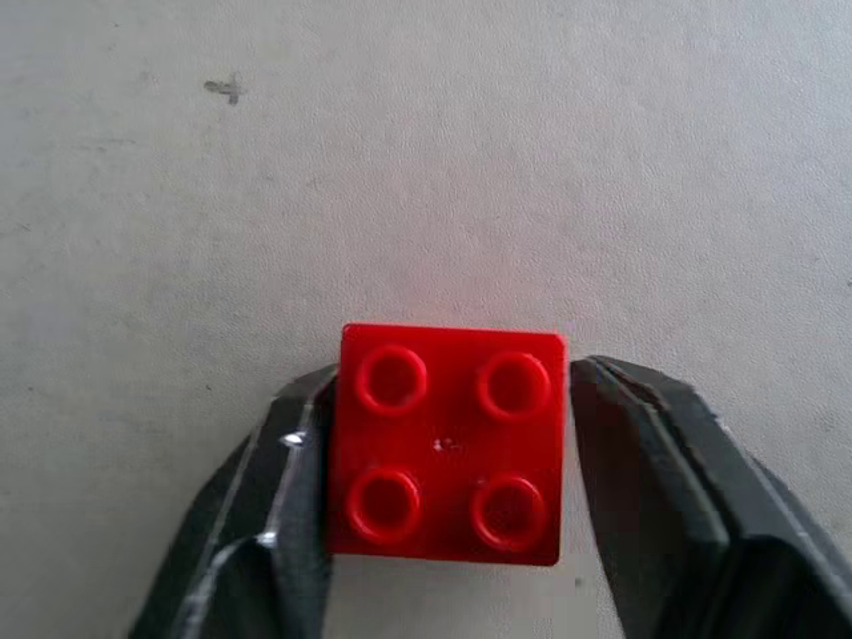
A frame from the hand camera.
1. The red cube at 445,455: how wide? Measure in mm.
approx. 34 millimetres
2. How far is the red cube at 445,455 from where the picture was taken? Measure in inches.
approx. 3 inches
